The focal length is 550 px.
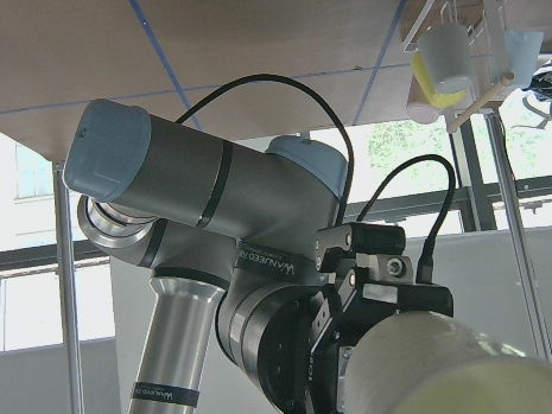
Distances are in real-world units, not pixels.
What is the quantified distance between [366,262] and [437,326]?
0.098m

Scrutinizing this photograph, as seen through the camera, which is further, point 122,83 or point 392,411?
point 122,83

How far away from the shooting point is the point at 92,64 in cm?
92.6

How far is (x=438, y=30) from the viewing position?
2.564ft

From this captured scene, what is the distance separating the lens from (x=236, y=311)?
0.444 m

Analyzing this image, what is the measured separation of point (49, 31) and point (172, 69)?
8.95 inches

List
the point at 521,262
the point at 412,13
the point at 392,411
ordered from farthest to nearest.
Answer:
the point at 521,262 → the point at 412,13 → the point at 392,411

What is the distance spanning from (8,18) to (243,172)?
49.8 centimetres

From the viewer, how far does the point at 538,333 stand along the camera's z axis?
1.378m

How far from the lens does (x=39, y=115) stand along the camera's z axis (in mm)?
1121

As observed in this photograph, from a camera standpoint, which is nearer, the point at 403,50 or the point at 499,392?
the point at 499,392

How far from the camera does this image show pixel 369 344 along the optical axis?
24.0 cm

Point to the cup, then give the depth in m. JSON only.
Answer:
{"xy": [467, 392], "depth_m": 0.223}

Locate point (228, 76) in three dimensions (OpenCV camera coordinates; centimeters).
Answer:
(-9.0, -24.8, 104.7)

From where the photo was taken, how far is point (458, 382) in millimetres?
224

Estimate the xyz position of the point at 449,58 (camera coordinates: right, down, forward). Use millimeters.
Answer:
(247, -212, 766)

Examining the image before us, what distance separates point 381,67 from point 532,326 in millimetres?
799

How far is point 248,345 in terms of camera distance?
39.4cm
